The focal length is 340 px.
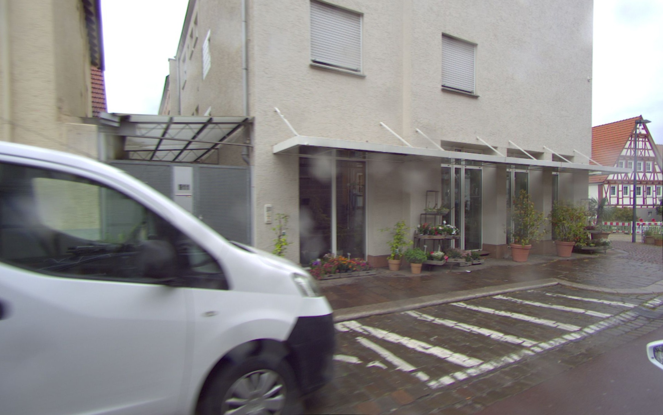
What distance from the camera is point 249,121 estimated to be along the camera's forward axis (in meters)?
6.51

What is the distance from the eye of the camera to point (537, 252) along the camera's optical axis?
34.0ft

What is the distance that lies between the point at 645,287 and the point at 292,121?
293 inches

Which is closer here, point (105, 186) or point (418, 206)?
point (105, 186)

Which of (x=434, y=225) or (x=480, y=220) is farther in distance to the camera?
(x=480, y=220)

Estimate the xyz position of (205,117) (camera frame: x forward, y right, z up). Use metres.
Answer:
(6.13, -2.32, 1.61)

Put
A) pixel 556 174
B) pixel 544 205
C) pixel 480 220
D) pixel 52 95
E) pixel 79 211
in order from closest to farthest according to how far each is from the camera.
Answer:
pixel 79 211 → pixel 52 95 → pixel 480 220 → pixel 544 205 → pixel 556 174

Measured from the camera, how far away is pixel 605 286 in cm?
650

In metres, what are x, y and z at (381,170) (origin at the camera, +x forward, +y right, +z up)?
(7.96, 1.11, 0.88)

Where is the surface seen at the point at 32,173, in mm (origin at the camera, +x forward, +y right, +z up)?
(1633, -1446, 166)

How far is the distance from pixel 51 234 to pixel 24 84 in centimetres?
471

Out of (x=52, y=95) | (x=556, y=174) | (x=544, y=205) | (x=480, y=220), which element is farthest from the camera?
(x=556, y=174)

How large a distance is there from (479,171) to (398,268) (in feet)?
14.5

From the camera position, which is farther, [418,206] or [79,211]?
[418,206]

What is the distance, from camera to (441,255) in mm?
7720

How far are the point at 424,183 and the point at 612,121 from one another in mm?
45302

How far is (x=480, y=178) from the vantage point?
10000mm

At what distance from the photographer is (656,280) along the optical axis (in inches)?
280

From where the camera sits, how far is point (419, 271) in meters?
7.48

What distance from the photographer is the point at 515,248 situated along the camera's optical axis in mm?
9232

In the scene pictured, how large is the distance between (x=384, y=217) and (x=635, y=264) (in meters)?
6.99

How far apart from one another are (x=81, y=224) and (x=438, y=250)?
6.94 meters

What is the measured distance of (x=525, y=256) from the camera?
939 cm
